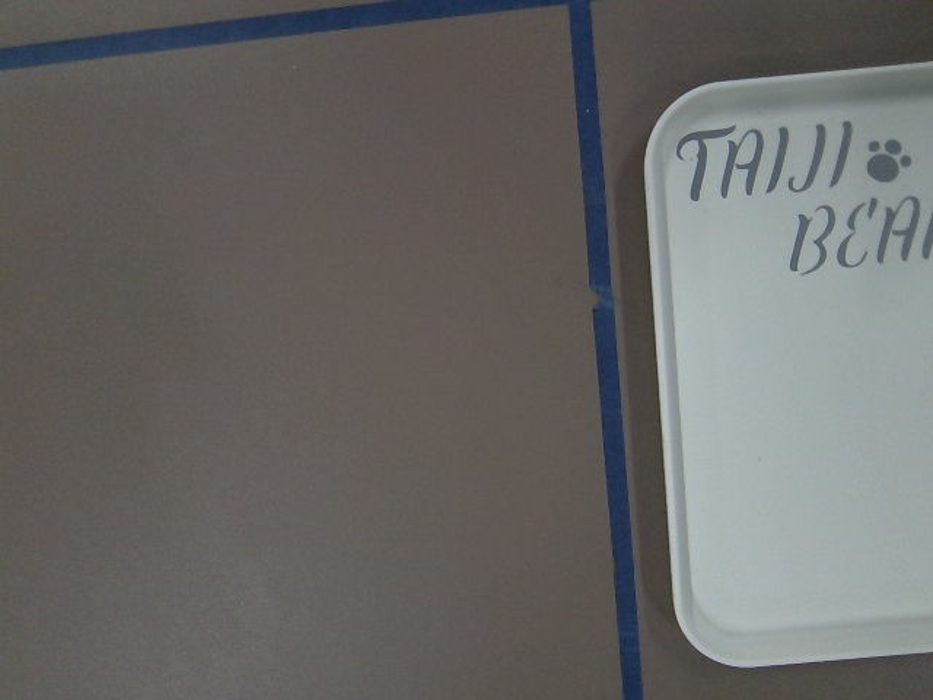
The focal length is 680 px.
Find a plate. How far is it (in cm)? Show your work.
Location: (803, 436)
Edge pixels: (788, 76), (788, 664)
Apparent span = 664 - 76 = 588 px
Real span ≈ 26.7 cm
Depth = focal length · real span / apparent span = 680 · 26.7 / 588 = 30.9 cm
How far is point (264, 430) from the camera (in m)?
0.325
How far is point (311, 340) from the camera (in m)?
0.319
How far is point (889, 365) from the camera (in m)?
0.310
